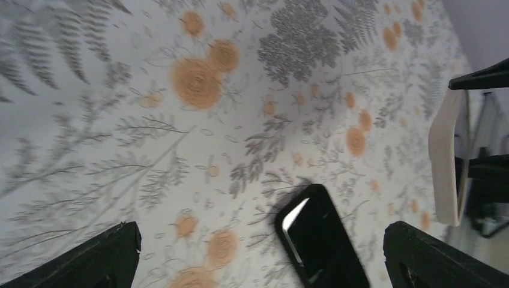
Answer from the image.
To grab the phone located at (310, 229), do I steer left or right?

right

How much more forward travel do the fingers need to be level with the phone located at (310, 229)? Measure in inches. Leave out the unit.

5.1

